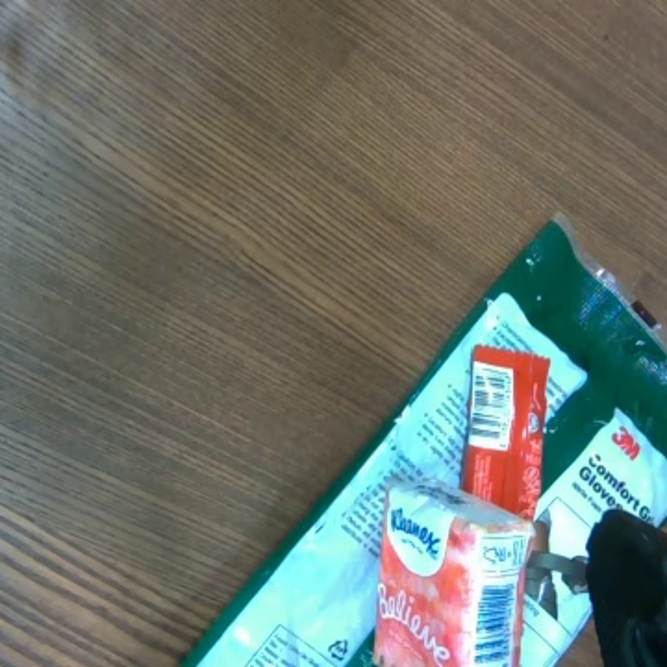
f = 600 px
| gripper advance to level with the red packet at x=508, y=397 | 0.129 meters |
| left or right the red packet at x=508, y=397 | Right |
